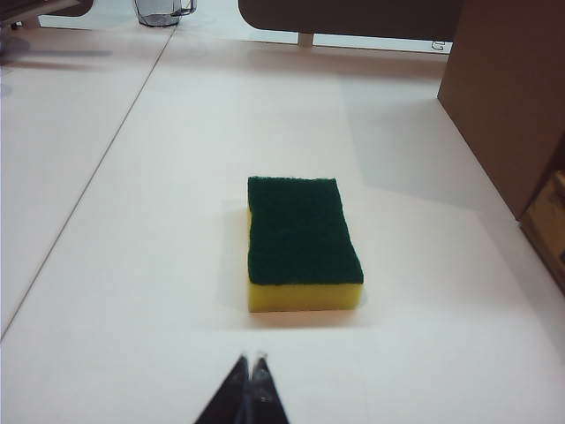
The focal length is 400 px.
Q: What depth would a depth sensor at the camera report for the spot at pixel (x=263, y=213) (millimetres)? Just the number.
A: 276
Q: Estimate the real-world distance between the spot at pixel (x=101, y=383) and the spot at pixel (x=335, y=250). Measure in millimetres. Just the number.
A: 150
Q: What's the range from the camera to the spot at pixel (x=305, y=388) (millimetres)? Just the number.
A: 215
